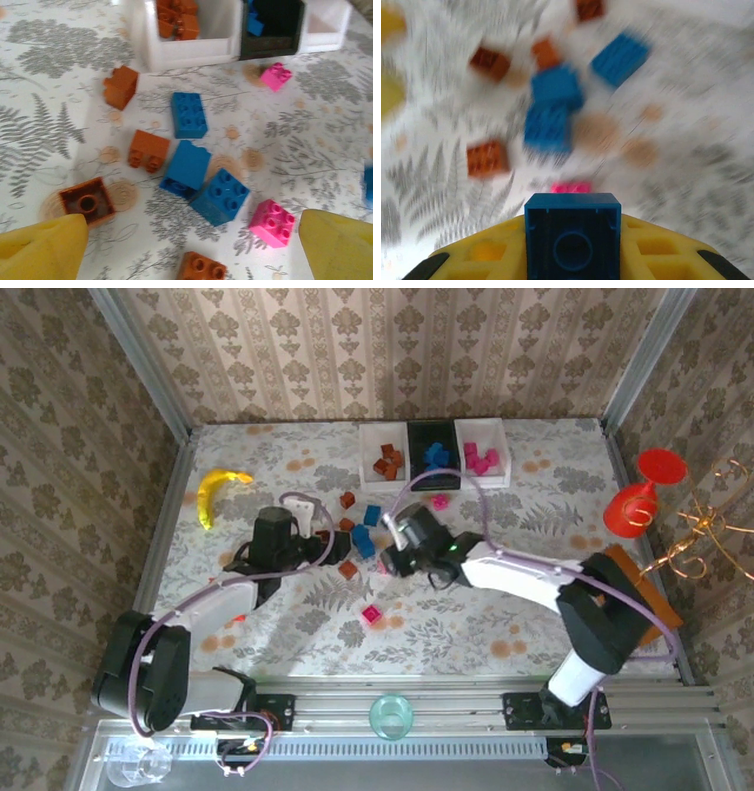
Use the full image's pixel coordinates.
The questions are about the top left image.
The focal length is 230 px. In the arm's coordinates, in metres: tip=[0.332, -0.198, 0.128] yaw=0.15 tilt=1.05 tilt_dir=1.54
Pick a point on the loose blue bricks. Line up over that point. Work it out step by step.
Loose blue bricks: pixel (187, 113)
Spot straight below the gripper: (150, 253)
Gap right in the picture: about 0.024 m
Gap up in the picture: about 0.129 m
Picture right, in the arm's axes = (cos(yaw), sin(yaw)) = (cos(0.15), sin(0.15)) = (0.989, 0.149)
Picture up, in the arm's axes = (-sin(yaw), cos(yaw)) = (-0.149, 0.989)
Move = gap right * picture right + gap up * picture up = 0.024 * (0.989, 0.149) + 0.129 * (-0.149, 0.989) = (0.005, 0.131) m
Goal = tip + move = (0.332, -0.198) + (0.005, 0.131) = (0.337, -0.067) m
Length of the move = sqrt(0.005^2 + 0.131^2) = 0.131 m
Already lined up (within 0.02 m)? 0.131 >= 0.02, so no
